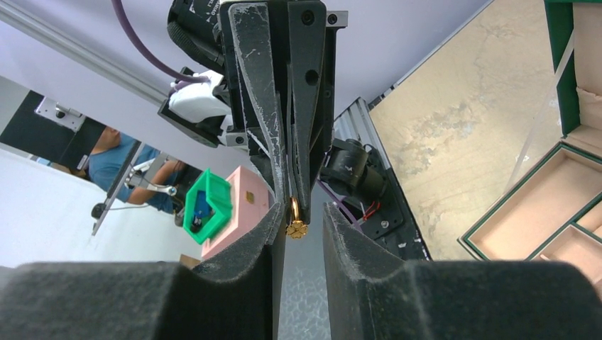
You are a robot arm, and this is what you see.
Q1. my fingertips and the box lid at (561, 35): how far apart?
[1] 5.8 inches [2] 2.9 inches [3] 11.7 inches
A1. 3

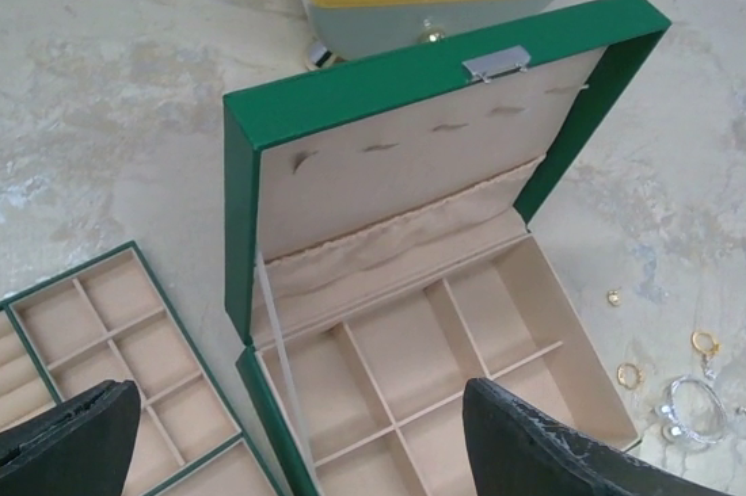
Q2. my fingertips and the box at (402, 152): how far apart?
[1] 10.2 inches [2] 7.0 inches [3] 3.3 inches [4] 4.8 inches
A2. 2

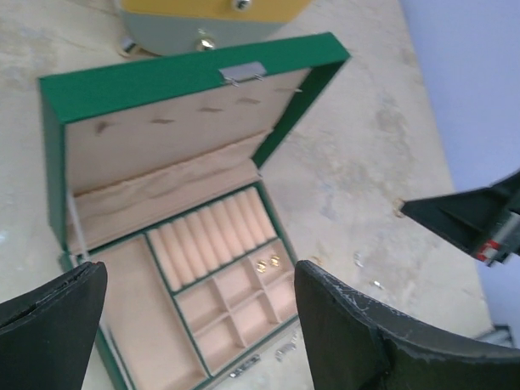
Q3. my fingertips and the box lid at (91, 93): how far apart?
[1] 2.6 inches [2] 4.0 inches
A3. 2

